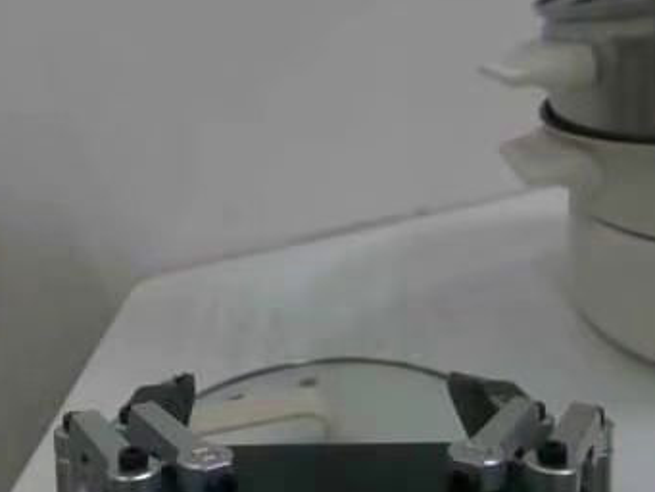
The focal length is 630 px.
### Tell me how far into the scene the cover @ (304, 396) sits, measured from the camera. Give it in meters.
Around 0.422 meters.

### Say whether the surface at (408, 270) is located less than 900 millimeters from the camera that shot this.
Yes.

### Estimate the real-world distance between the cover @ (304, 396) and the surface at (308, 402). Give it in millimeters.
Around 12 millimeters.

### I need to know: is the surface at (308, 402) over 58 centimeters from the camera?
No.

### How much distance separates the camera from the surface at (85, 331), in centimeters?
Around 77.6 centimeters.

